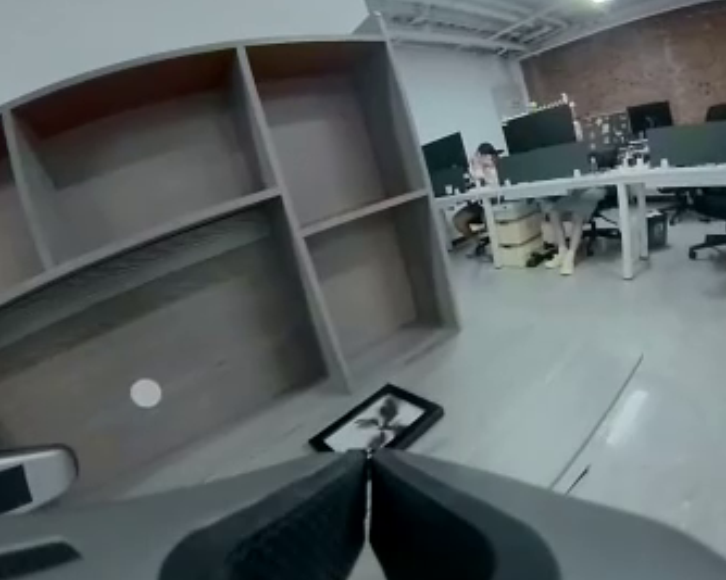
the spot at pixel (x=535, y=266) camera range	283.6cm.
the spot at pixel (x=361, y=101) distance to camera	59.4cm.
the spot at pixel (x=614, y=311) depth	171.2cm.
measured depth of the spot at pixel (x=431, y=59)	359.5cm.
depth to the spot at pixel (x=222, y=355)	53.7cm.
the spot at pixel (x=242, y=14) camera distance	46.9cm.
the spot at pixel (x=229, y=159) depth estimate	50.5cm.
